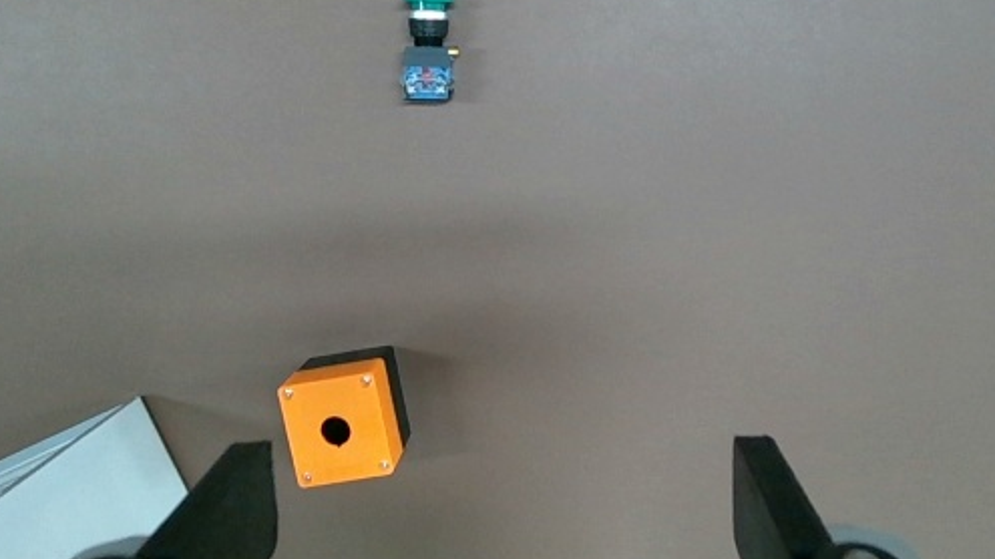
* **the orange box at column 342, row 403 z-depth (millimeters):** 564
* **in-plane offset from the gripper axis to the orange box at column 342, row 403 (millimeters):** 140 left, then 158 down
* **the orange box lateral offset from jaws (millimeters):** 140 left
